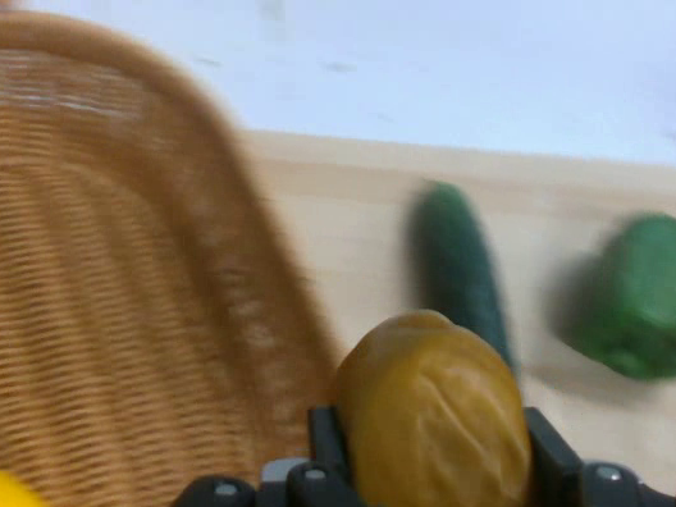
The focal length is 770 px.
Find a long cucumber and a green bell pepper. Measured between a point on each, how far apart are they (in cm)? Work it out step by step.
Long cucumber: at (455, 270), depth ~ 41.7 cm
Green bell pepper: at (643, 296), depth ~ 38.2 cm
Gap across the image ~ 8.5 cm
Depth gap = 41.7 - 38.2 = 3.5 cm
Distance = sqrt(gap across the image**2 + depth gap**2) = sqrt(8.5**2 + 3.5**2) = 9.2 cm
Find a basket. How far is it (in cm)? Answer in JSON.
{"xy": [78, 281], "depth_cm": 41.4}
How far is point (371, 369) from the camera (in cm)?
17.1
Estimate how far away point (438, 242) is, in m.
0.437
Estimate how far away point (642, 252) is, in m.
0.389
